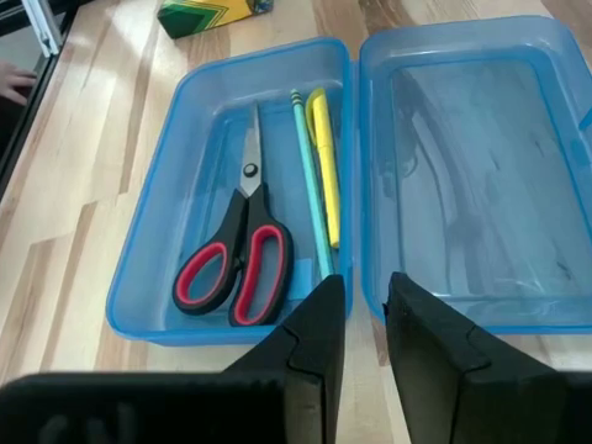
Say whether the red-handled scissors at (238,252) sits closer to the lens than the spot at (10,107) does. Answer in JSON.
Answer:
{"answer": true}
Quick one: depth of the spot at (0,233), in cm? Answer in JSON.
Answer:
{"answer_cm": 35.6}
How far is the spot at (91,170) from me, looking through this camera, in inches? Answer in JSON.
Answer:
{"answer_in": 14.2}
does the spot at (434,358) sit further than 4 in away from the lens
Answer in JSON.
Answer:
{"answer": false}
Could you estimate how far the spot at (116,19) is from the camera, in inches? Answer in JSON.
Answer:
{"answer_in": 20.2}
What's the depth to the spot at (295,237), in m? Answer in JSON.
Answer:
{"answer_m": 0.252}
